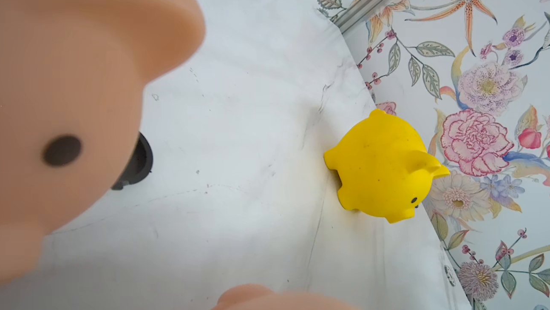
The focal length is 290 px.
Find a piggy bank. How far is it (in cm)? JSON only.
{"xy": [383, 163], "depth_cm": 29.6}
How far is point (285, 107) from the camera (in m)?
0.323
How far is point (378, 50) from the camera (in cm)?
75.9
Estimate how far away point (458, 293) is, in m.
0.606
